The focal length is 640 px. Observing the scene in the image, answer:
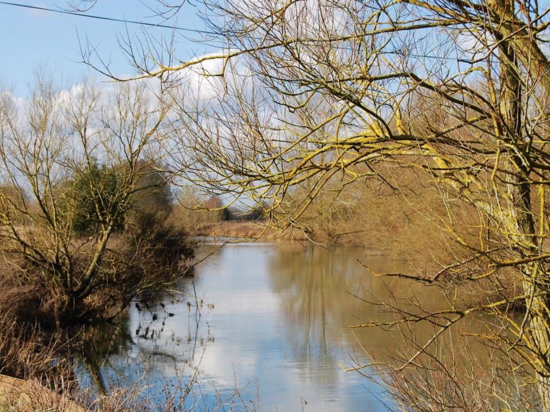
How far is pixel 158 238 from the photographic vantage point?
2218 cm

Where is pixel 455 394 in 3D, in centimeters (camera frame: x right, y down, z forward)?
(147, 154, 520)

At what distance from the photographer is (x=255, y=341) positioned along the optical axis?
42.1 feet

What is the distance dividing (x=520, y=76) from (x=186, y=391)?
4036 mm

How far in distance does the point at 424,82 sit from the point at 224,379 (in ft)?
23.1

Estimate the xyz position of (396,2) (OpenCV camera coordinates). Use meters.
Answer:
(0.98, -1.64, 5.14)

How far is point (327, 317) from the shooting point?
1517 centimetres

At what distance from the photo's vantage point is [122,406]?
18.7 ft

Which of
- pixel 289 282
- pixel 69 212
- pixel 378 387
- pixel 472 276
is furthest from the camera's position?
pixel 289 282

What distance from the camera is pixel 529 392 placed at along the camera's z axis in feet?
22.1

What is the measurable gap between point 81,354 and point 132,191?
3.99 metres

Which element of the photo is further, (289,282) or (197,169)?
(289,282)

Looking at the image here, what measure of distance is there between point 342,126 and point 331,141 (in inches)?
22.3

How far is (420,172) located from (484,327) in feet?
14.5

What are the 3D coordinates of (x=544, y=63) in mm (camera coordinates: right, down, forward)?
(1855, -981, 4399)

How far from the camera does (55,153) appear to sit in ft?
48.3

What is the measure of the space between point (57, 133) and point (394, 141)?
11.8m

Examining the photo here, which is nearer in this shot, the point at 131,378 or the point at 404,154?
the point at 404,154

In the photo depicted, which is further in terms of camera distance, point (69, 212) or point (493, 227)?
point (69, 212)

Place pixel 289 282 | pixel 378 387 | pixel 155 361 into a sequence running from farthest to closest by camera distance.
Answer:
pixel 289 282 → pixel 155 361 → pixel 378 387

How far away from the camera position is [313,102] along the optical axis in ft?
20.1

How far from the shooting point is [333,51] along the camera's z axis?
16.5 ft

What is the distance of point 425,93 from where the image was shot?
17.8 ft
